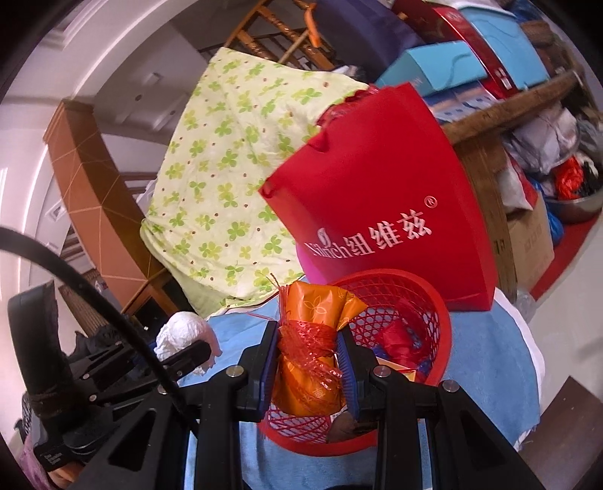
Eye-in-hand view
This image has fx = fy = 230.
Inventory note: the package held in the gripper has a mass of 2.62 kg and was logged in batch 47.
Is the spot at pixel (335, 307) less than 2 inches away from where the picture was taken? Answer yes or no.

no

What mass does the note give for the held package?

2.62 kg

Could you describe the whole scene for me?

A black gripper is holding a shiny orange package in front of a red plastic basket on a blue cloth. Behind it are a large red bag with white writing and a pale fabric with a green leafy print. The view is tilted, and the room around it is cluttered with boxes, bags and wooden furniture.

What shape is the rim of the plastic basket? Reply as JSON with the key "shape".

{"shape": "round"}

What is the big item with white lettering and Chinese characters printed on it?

It is a large red bag.

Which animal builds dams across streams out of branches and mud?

Beavers build dams out of branches and mud.

Range to the orange wrapper at (313, 339), in inches?

4.1 inches

